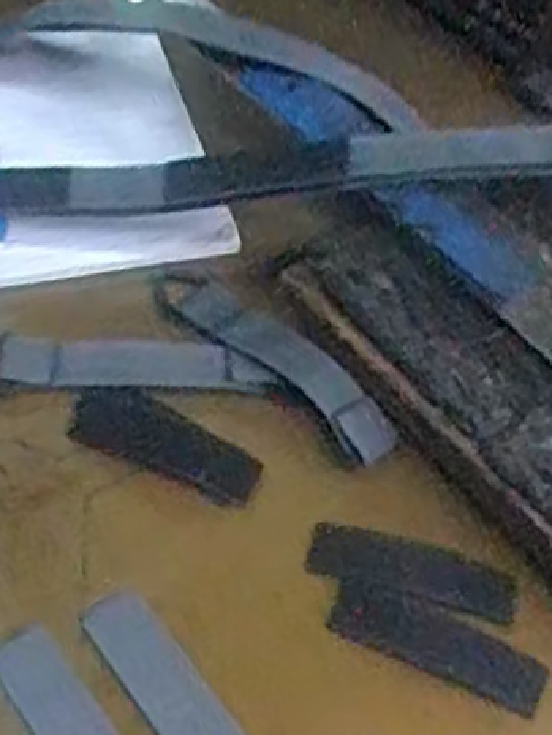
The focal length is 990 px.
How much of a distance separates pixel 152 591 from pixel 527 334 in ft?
0.637

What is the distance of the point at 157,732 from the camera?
360 mm

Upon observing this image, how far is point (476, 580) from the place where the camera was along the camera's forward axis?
404 mm

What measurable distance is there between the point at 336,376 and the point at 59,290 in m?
0.150

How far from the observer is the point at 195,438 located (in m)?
0.455

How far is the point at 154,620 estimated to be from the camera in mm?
391

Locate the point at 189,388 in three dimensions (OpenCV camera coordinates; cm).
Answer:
(-4.1, 1.0, 47.0)

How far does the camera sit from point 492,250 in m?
0.457

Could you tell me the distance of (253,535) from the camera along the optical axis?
0.423m

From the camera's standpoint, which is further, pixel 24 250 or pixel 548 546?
pixel 24 250

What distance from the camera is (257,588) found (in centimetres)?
40.5

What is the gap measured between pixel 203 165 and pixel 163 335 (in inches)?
3.46

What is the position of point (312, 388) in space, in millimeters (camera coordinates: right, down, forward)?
(16, 10, 458)

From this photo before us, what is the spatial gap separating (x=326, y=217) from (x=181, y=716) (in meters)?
0.241

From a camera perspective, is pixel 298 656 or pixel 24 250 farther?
pixel 24 250

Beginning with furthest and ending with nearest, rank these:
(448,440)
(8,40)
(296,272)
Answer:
(8,40) → (296,272) → (448,440)

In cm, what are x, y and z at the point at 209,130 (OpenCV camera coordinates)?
(-3.6, -12.3, 53.6)

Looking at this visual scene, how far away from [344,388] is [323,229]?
79mm

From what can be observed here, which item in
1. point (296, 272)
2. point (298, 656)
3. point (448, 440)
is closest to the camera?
point (298, 656)

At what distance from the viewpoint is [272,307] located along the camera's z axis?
0.481 meters

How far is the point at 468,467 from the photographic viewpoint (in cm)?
42.4

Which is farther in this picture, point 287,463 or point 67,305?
point 67,305

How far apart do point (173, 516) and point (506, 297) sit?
174 mm
